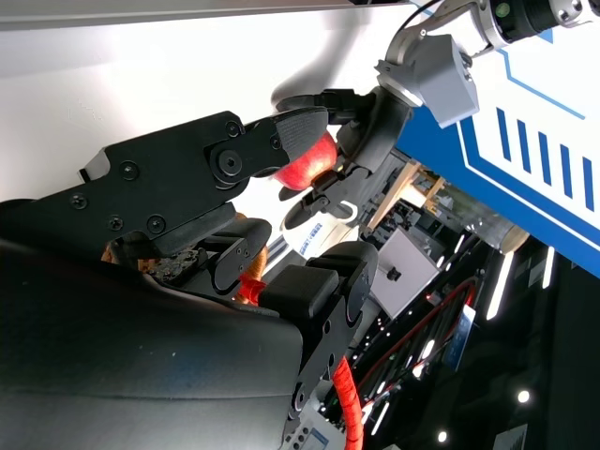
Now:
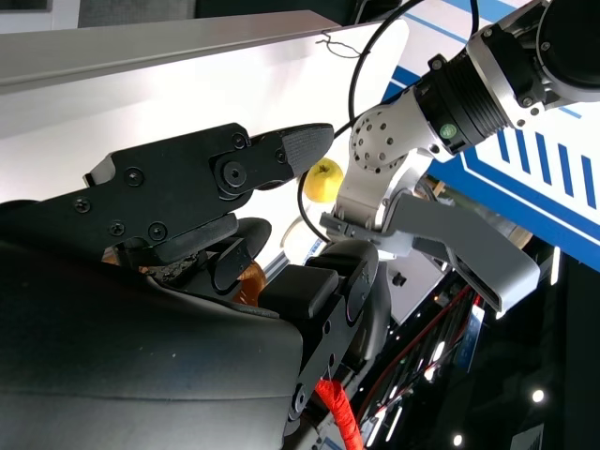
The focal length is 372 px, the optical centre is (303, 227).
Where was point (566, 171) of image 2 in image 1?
[567, 172]
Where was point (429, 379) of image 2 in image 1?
[417, 376]
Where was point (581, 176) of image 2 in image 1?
[581, 178]
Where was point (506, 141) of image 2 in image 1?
[509, 139]
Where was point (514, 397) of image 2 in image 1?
[500, 397]
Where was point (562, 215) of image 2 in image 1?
[560, 216]
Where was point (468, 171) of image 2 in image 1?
[469, 168]
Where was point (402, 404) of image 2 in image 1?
[389, 399]
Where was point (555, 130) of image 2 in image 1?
[558, 130]
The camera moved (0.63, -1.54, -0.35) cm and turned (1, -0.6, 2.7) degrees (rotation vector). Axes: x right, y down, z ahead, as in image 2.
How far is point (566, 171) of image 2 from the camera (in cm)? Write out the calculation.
In image 1: (567, 172)
Lens distortion: small
Without the rotation = (567, 172) rotated by (-1, 0.6, -2.7) degrees = (569, 166)
Disparity in y = 166 - 171 = -5 px, too small to triangulate
Estimated depth ~ 106.7 cm
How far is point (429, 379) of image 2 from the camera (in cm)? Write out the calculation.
In image 1: (417, 376)
Lens distortion: small
Without the rotation = (417, 376) rotated by (-1, 0.6, -2.7) degrees = (429, 378)
Disparity in y = 378 - 379 = -1 px, too small to triangulate
Estimated depth ~ 456.3 cm
